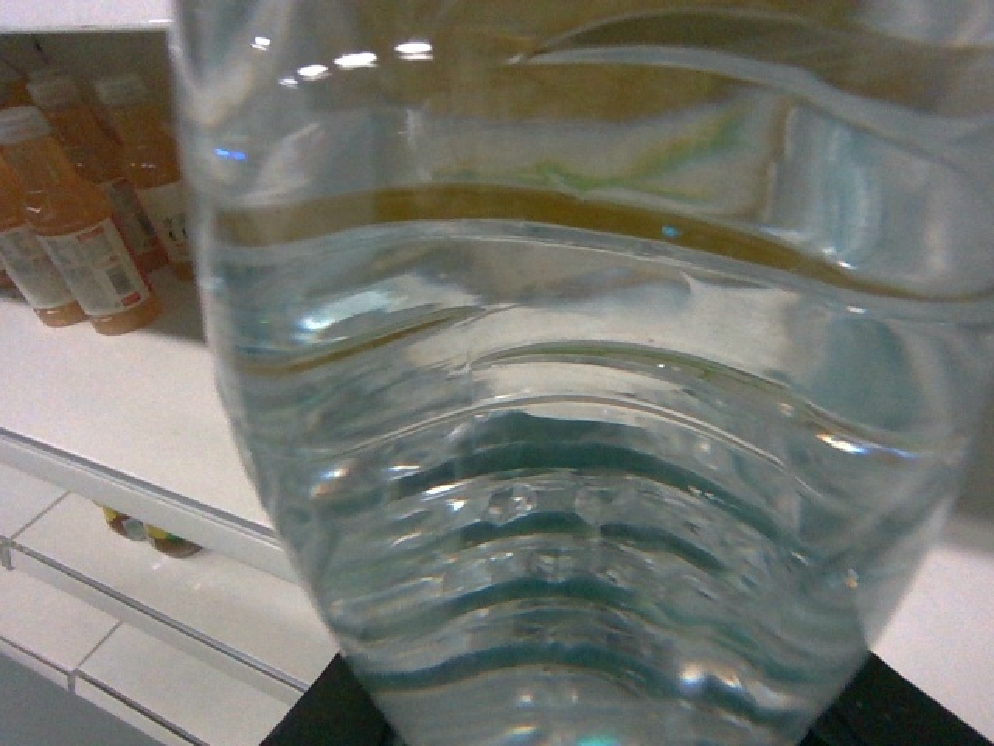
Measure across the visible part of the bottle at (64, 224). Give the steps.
Actual size ≈ 6.1 cm
Endpoints: (41, 239), (105, 198)
Size in pixels = √((105 − 41)² + (239 − 198)²) = 76 px
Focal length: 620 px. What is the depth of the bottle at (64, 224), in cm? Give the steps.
Depth = focal length × actual size / size in pixels = 620 × 6.1 / 76 = 49.8 cm
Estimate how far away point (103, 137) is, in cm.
59.6
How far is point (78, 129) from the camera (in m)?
0.587
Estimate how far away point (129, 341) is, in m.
0.573
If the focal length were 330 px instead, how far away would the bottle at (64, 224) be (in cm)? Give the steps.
Depth = focal length × actual size / size in pixels = 330 × 6.1 / 76 = 26.5 cm
